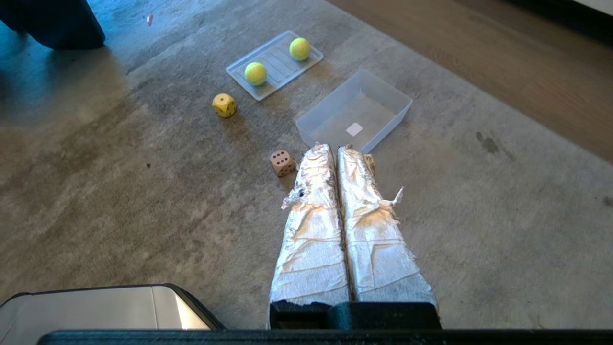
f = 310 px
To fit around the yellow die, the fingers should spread 6.4 cm.
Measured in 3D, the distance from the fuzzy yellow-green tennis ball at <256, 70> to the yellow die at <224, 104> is 14.4 cm.
